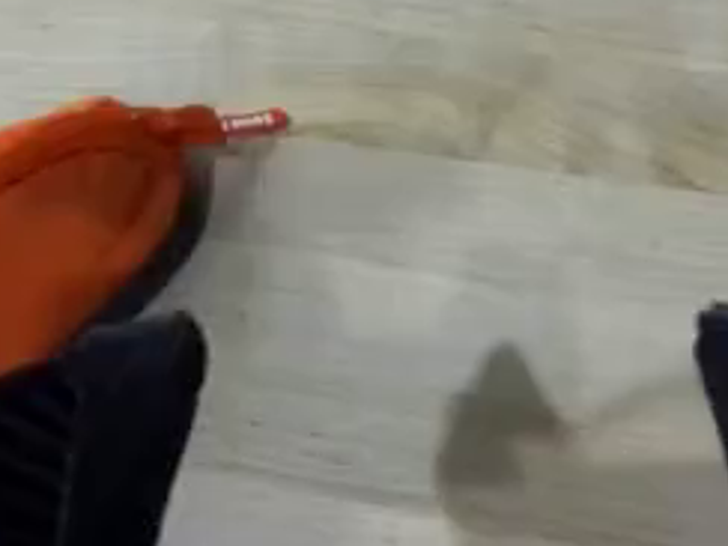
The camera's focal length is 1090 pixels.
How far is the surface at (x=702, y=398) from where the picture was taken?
0.392 m
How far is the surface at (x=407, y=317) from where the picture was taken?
0.422 m
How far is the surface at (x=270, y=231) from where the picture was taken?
0.440 m
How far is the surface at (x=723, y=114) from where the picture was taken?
0.404 m
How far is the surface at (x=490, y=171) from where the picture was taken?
0.422 m
